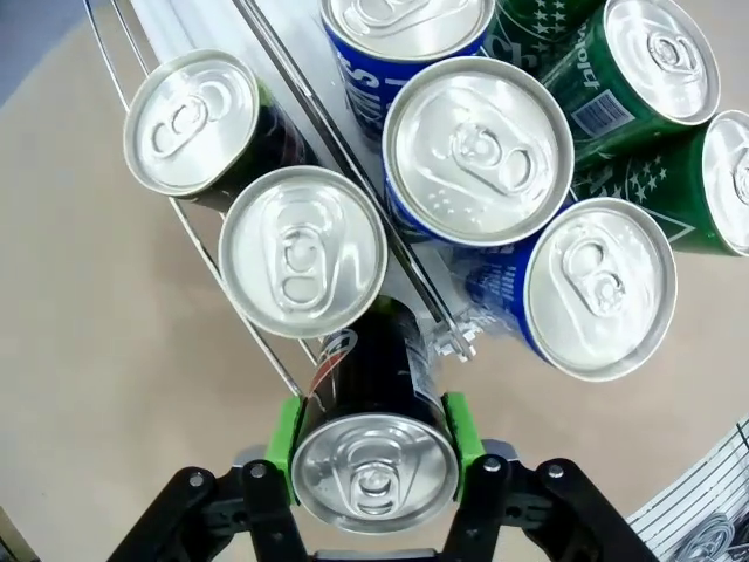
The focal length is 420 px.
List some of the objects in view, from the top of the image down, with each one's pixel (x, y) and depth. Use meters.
green soda can: [523, 34]; 0.151 m
blue soda can: [379, 45]; 0.105 m
green soda can: [637, 73]; 0.100 m
blue soda can: [476, 151]; 0.104 m
green soda can: [695, 184]; 0.106 m
blue soda can: [593, 293]; 0.106 m
metal wire rack: [452, 329]; 0.241 m

